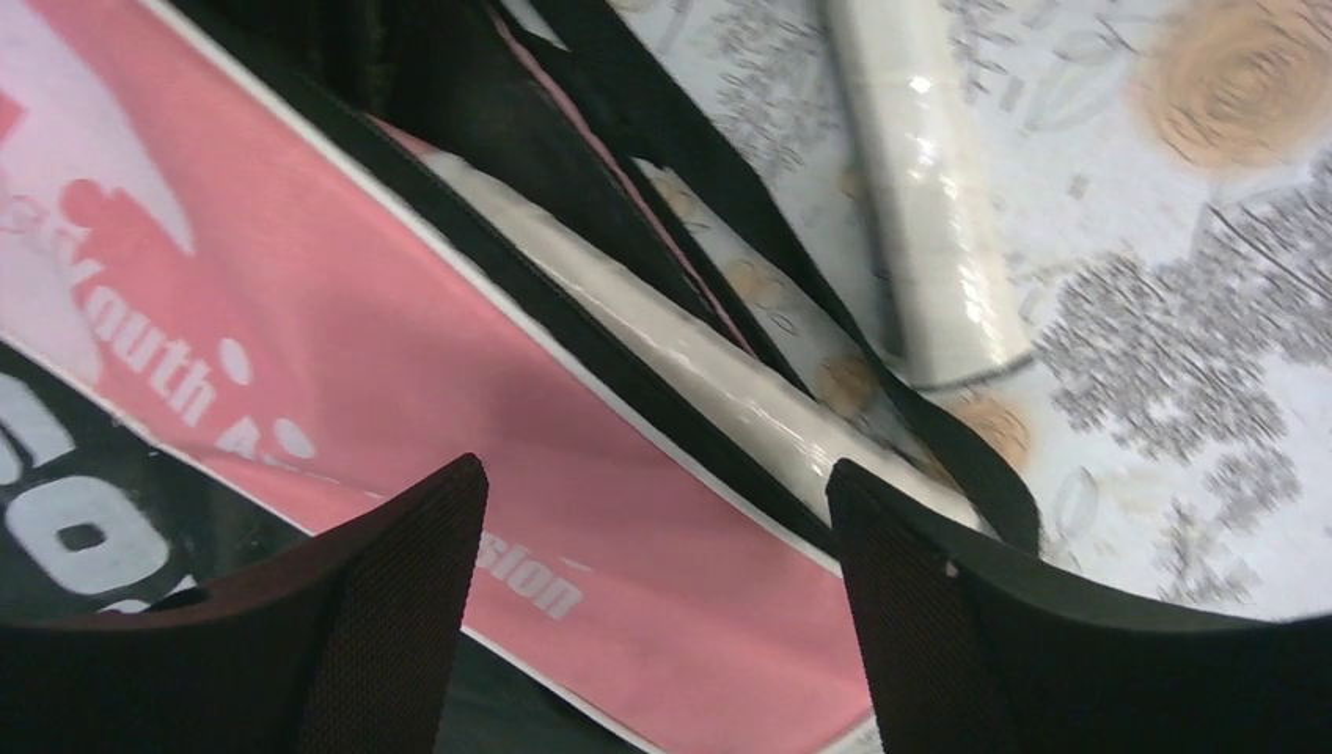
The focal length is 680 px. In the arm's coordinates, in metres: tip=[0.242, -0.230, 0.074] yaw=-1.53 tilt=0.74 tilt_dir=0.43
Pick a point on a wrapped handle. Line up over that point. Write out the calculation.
Wrapped handle: pixel (691, 369)
Spot straight below the gripper: (674, 456)
Gap right in the image: about 0.001 m
Gap up in the image: about 0.019 m
Image right, in the arm's axes = (cos(yaw), sin(yaw)) = (cos(-1.53), sin(-1.53)) = (0.041, -0.999)
Image up, in the arm's axes = (-sin(yaw), cos(yaw)) = (0.999, 0.041)
Move = gap right * image right + gap up * image up = 0.001 * (0.041, -0.999) + 0.019 * (0.999, 0.041) = (0.019, 0.000) m
Goal = tip + move = (0.242, -0.230) + (0.019, 0.000) = (0.261, -0.230) m
Length of the move = sqrt(0.019^2 + 0.000^2) = 0.019 m
Already lined up (within 0.02 m)? 0.019 < 0.02, so yes
